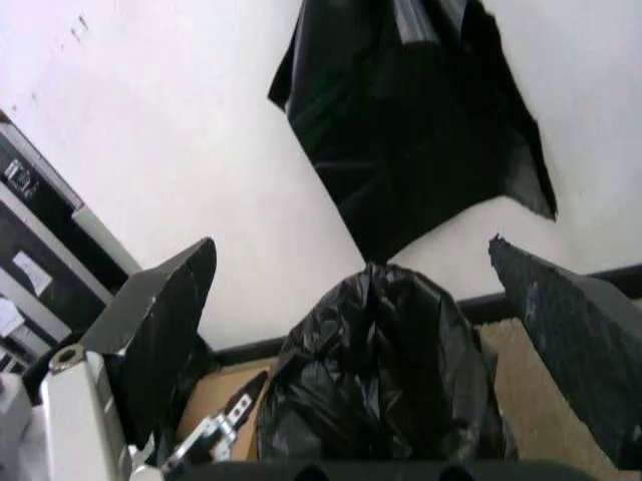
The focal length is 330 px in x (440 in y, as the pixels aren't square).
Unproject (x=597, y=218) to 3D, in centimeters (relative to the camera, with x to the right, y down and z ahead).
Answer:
(40.3, -2.7, 46.4)

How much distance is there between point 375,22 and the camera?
0.377 meters

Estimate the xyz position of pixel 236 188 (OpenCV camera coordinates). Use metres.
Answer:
(-0.155, -0.078, 0.625)

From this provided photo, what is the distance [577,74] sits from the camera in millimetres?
380

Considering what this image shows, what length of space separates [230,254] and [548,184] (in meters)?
0.593

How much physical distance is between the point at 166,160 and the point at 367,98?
41.7 cm

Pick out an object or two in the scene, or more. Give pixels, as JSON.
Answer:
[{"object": "bag", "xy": [376, 372]}]

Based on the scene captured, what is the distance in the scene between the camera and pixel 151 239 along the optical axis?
31.26 inches

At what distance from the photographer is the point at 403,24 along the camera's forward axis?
308 millimetres

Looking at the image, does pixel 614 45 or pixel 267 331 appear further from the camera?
pixel 267 331

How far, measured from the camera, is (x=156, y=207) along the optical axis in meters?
0.725

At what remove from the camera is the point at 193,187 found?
25.89 inches

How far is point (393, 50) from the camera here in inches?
15.22

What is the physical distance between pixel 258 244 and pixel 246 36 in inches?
12.66

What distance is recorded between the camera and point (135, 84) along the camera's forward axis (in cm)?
56.0

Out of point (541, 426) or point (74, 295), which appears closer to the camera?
point (541, 426)

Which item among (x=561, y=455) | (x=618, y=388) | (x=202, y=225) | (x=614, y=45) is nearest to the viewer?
(x=618, y=388)

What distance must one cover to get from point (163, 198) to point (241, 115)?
0.920ft
